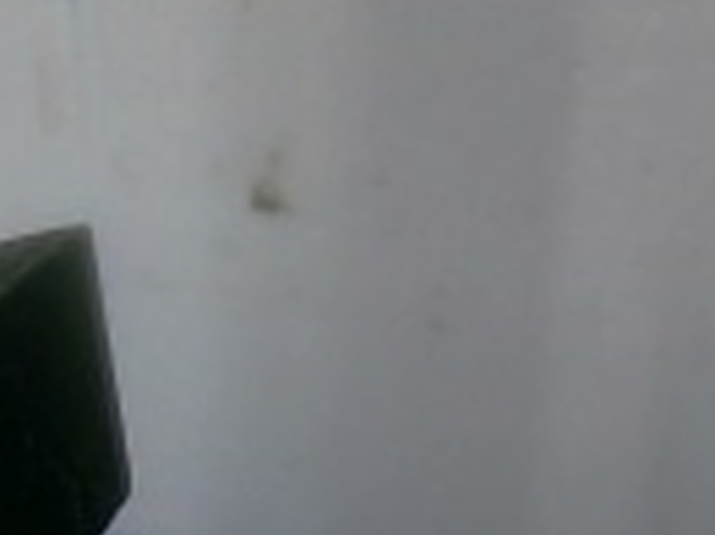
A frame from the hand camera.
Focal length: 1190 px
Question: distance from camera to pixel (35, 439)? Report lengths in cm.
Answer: 8.9 centimeters

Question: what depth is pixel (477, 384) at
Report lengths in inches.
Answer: 9.7 inches

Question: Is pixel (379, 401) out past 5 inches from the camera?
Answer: yes

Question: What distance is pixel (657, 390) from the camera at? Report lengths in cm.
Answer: 23.3 centimeters

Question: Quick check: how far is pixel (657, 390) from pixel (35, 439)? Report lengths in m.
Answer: 0.166 meters

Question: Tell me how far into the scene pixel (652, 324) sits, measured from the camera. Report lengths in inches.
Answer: 9.0 inches

